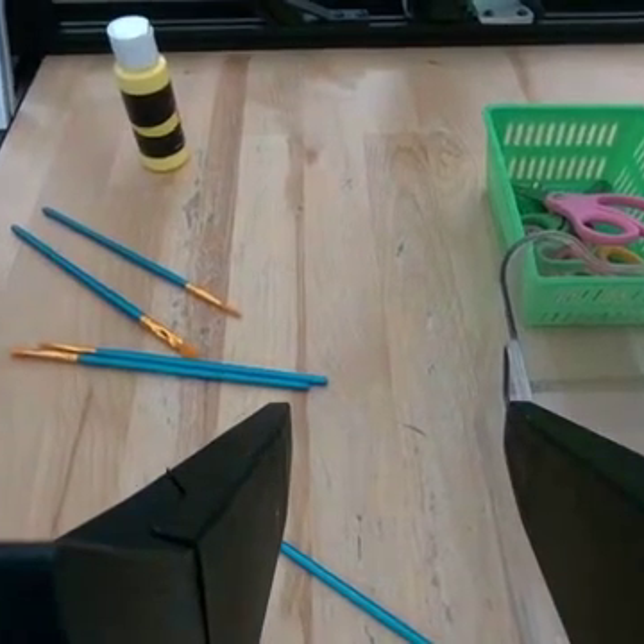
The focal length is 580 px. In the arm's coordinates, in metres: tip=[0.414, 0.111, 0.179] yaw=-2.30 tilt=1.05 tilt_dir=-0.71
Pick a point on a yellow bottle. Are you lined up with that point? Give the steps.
Yellow bottle: at (151, 99)
Going straight down, the gripper lands at: (383, 633)
Error right in the image: about -0.140 m
Error up in the image: about 0.300 m
Image right, in the arm's axes = (cos(yaw), sin(yaw)) = (cos(-2.30), sin(-2.30)) = (-0.666, -0.746)
Image up, in the arm's axes = (-sin(yaw), cos(yaw)) = (0.746, -0.666)
Move = error right * image right + error up * image up = -0.140 * (-0.666, -0.746) + 0.300 * (0.746, -0.666) = (0.317, -0.095) m
New position = tip + move = (0.414, 0.111) + (0.317, -0.095) = (0.731, 0.016) m
Length of the move = sqrt(0.317^2 + (-0.095)^2) = 0.331 m
Lined up (within 0.02 m)? 0.331 >= 0.02, so no
